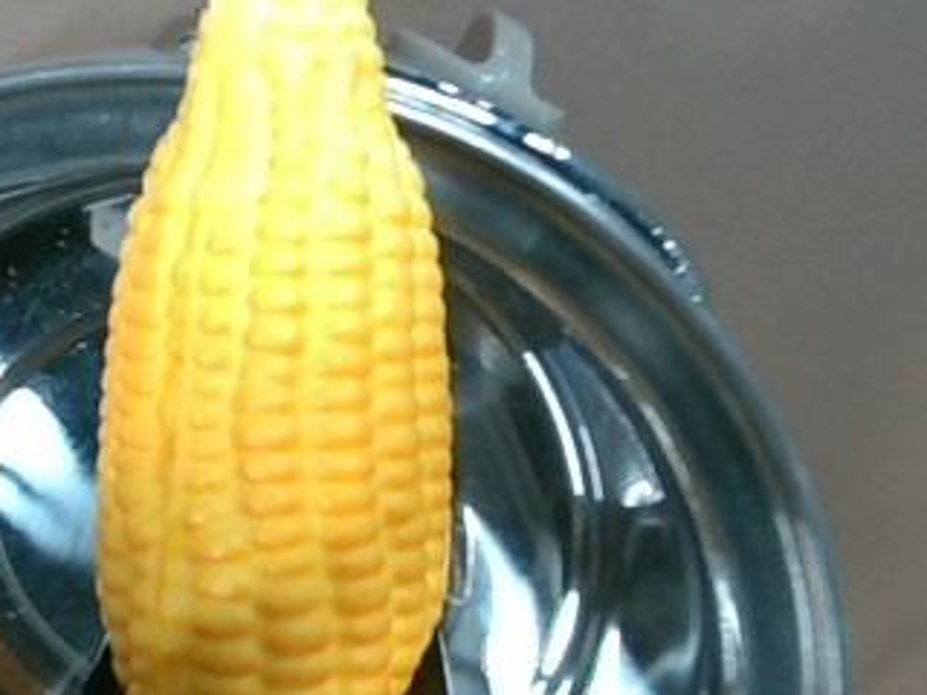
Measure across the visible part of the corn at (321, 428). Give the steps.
Actual size ≈ 4.0 cm
Endpoints: (103, 422), (448, 433)
Apparent size = √((448 − 103)² + (433 − 422)²) = 345 px
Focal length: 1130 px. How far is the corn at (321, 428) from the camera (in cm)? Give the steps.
Distance from the camera = focal length × actual size / apparent size = 1130 × 4.0 / 345 = 13.1 cm
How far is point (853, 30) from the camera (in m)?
0.305
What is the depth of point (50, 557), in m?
0.264
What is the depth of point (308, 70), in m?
0.128
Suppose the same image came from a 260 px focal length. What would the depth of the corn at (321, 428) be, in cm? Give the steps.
Distance from the camera = focal length × actual size / apparent size = 260 × 4.0 / 345 = 3.0 cm
